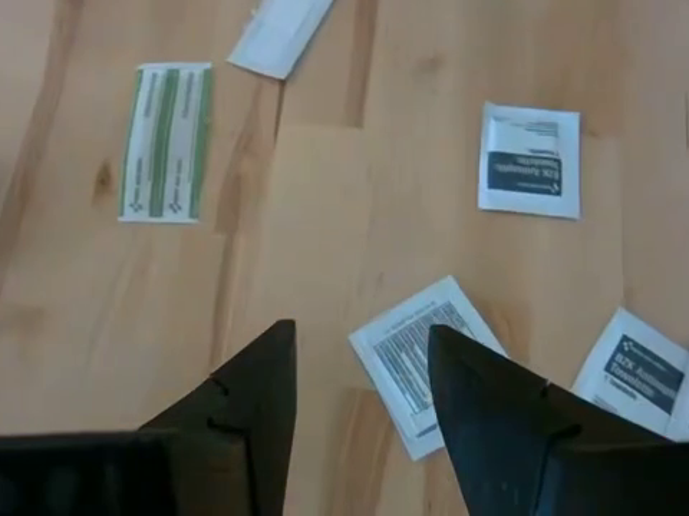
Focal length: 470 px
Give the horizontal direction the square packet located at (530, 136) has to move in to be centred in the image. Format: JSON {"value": "left"}
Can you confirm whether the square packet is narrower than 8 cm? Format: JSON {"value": true}
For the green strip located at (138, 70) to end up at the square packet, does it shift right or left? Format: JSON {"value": "right"}
